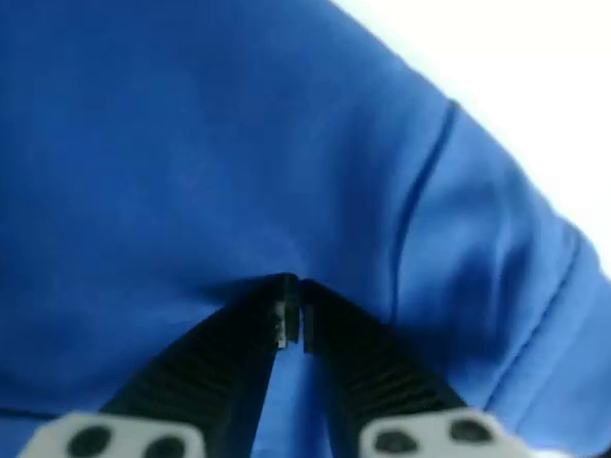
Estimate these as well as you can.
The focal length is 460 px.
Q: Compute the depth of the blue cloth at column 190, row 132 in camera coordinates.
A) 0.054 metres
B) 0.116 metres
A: B
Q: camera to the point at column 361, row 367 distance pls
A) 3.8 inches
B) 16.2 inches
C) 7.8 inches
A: A
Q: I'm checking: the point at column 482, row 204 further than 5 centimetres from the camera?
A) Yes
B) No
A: A
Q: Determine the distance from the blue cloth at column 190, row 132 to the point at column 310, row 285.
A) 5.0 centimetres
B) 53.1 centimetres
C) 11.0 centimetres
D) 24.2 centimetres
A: A
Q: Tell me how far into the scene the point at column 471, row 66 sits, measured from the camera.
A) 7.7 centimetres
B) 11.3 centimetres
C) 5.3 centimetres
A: B
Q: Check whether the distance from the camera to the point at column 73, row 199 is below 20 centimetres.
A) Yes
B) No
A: A
